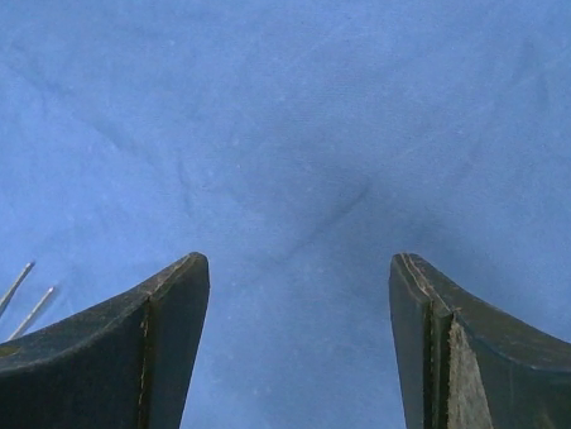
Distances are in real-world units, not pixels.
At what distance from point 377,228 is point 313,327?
5.7cm

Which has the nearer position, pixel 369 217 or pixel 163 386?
pixel 163 386

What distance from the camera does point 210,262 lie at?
256 millimetres

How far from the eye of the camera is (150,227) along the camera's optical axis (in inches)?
10.40

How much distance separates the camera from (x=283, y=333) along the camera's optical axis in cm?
24.7

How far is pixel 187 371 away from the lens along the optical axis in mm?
127

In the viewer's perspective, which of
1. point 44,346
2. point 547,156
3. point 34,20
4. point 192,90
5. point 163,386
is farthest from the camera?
point 34,20

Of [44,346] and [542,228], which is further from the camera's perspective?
[542,228]

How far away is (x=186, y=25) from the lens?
26.0 centimetres

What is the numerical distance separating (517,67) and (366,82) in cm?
7.0

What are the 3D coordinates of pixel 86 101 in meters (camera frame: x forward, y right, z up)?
(0.274, -0.107, 0.061)

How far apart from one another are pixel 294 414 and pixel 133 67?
0.644 feet

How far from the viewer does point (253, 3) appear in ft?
0.825

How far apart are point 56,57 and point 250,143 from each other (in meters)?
0.122

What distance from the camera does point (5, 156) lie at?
28.6cm

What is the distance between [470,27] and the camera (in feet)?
0.740

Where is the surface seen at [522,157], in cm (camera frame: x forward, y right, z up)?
(22.0, 10.9, 2.6)

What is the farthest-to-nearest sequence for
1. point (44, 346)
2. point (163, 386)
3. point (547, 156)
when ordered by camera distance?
point (547, 156)
point (163, 386)
point (44, 346)

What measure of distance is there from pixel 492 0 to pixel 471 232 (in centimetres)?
10.9

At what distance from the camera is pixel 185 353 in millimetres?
124

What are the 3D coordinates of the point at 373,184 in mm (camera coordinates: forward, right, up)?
(236, 42, 15)

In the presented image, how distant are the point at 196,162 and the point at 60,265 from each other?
0.311 feet

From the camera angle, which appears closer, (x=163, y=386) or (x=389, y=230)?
(x=163, y=386)
